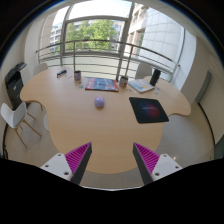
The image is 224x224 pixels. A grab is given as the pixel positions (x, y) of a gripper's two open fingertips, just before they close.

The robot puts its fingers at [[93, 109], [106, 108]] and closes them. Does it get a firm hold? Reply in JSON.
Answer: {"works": false, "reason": "misses"}

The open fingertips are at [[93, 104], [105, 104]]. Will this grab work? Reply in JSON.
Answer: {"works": true}

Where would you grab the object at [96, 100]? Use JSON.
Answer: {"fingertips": [[93, 102], [105, 103]]}

